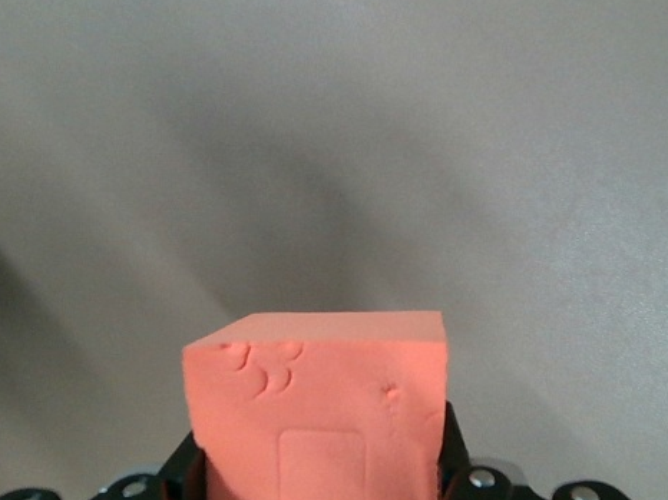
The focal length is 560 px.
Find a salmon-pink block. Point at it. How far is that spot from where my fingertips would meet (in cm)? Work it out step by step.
Where the fingertips would meet: pixel (329, 426), depth ~ 16.4 cm
Salmon-pink block: pixel (316, 407), depth ~ 12.6 cm
Ahead = object depth - fingertip depth = 12.6 - 16.4 = -3.8 cm
Right of the fingertips ~ -0.1 cm
Down from the fingertips ~ -1.8 cm
Total distance = sqrt(ahead**2 + right**2 + down**2) = sqrt((-3.8)**2 + (-0.1)**2 + (-1.8)**2) = 4.2 cm
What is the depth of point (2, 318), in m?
0.322
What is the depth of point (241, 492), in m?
0.130
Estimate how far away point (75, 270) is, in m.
0.310
